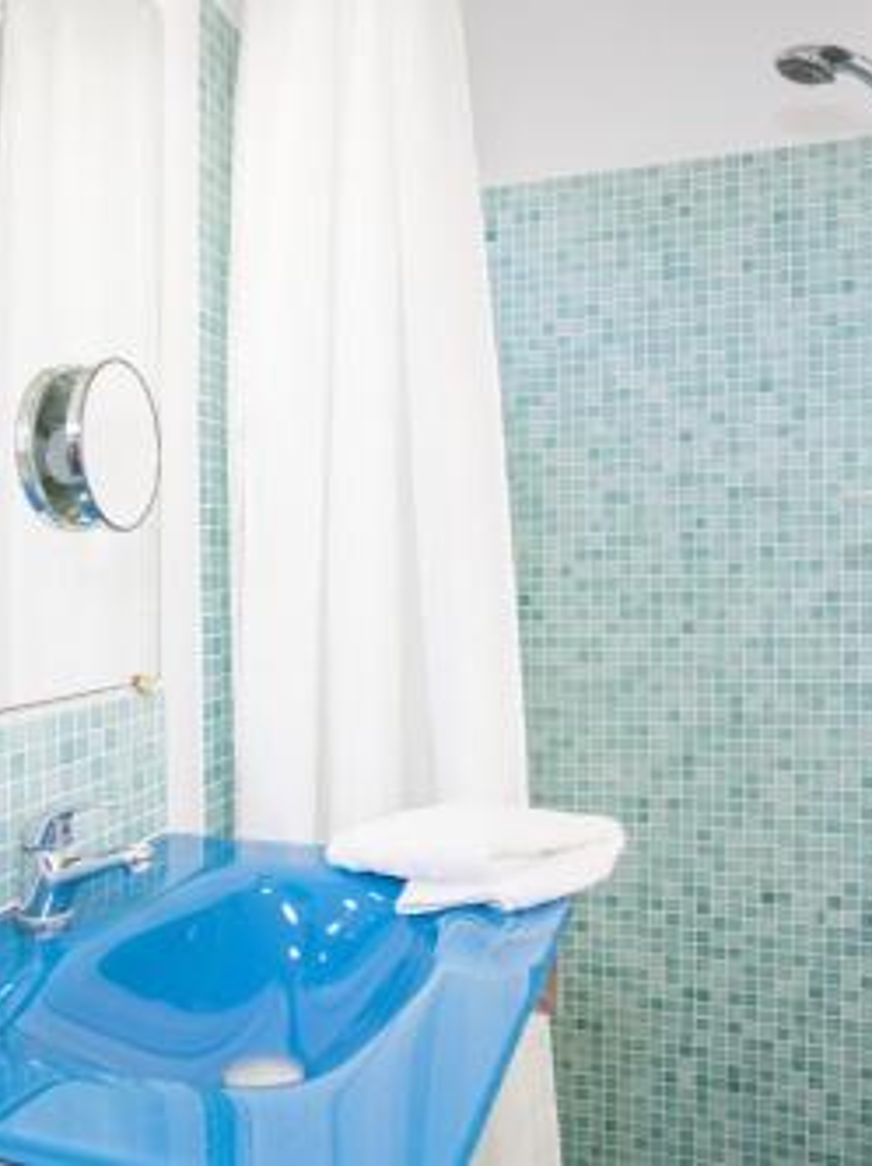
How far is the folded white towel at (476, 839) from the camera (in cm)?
113.5
